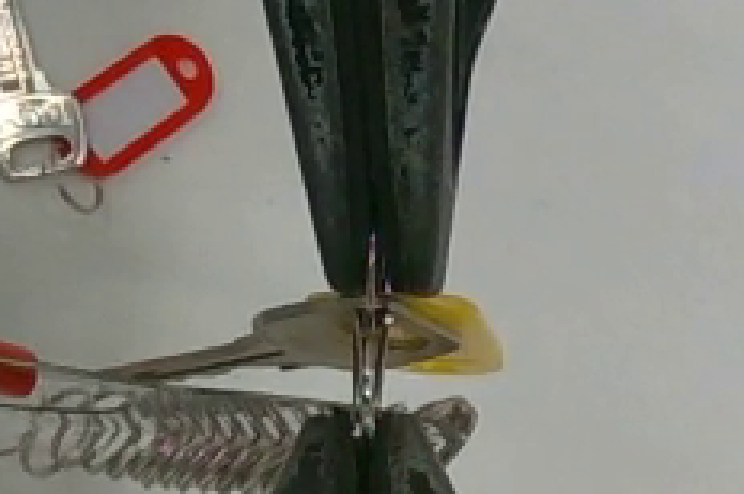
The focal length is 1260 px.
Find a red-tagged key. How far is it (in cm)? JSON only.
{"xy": [152, 91], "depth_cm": 31.3}
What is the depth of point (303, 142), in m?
0.128
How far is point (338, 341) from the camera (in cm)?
14.5
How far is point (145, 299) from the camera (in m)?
0.309
